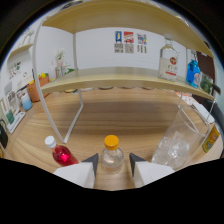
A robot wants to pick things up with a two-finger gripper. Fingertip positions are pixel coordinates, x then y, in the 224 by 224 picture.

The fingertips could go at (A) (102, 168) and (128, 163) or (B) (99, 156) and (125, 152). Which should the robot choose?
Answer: B

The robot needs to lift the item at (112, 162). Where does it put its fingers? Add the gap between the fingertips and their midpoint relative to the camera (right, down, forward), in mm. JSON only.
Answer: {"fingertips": [[100, 154], [124, 150]], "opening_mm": 36, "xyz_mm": [0, 59, 119]}

